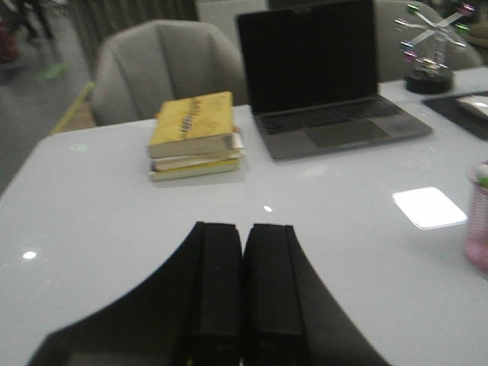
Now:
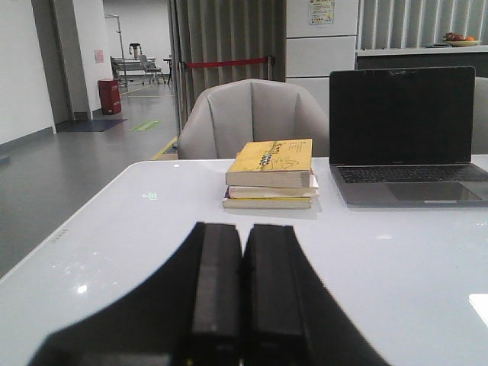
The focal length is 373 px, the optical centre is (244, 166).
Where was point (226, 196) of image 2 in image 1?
[152, 169]
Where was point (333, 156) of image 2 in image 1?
[254, 105]
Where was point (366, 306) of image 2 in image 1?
hidden
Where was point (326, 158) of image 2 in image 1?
[248, 107]
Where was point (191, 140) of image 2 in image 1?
[104, 100]
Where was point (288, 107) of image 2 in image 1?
[201, 49]
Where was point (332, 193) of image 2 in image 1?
[257, 147]
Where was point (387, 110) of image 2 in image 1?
[301, 52]
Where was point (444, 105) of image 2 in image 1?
[353, 41]
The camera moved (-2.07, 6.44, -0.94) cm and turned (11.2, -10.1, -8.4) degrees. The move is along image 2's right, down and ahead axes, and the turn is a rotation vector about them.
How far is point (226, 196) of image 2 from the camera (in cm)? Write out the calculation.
In image 1: (152, 169)
Lens distortion: small
Corrected for the turn = (152, 169) rotated by (-11.2, 10.1, 8.4) degrees = (214, 233)
Shift in y = 233 - 196 = 37 px
Pixels from centre = 233 - 166 = 67 px
Depth = (focal length × move down - pixels from centre × move ahead) / shift = (373 × 6.44 - 67 × (-0.94)) / 37 = (2402.12 - (-62.98)) / 37 = 2465.1 / 37 = 66.6 cm
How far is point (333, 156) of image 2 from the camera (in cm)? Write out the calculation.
In image 1: (254, 105)
Lens distortion: small
Corrected for the turn = (254, 105) rotated by (-11.2, 10.1, 8.4) degrees = (324, 185)
Shift in y = 185 - 156 = 29 px
Pixels from centre = 185 - 166 = 19 px
Depth = (focal length × move down - pixels from centre × move ahead) / shift = (373 × 6.44 - 19 × (-0.94)) / 29 = (2402.12 - (-17.86)) / 29 = 2419.98 / 29 = 83.4 cm
